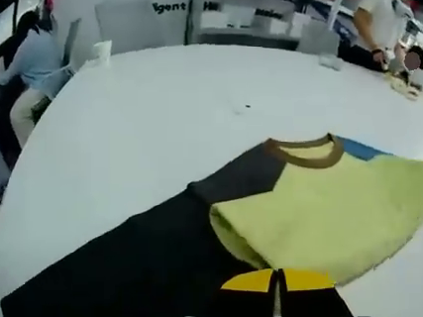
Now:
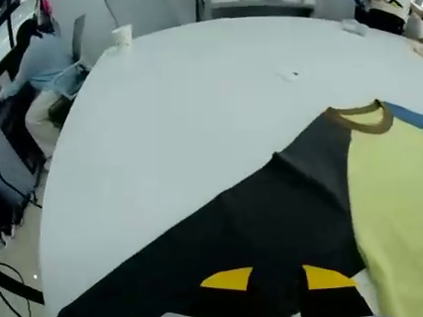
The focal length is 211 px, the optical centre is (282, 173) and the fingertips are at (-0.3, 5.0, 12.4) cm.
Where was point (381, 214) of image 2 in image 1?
[305, 246]
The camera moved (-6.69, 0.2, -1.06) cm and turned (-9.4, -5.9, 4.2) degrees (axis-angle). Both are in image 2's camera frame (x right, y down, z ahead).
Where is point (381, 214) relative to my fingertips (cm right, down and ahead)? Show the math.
In image 1: (305, 246)
Lens distortion: too large to triangulate
Depth by eye ≈ 20.8 cm
Right of the camera ≈ 10.8 cm
Down from the camera ≈ 4.5 cm
From the fingertips = (right, down, depth) - fingertips = (10.8, 4.5, 20.8) - (-0.3, 5.0, 12.4) = (11.1, -0.5, 8.4) cm
Is that point where the fingertips would close? no
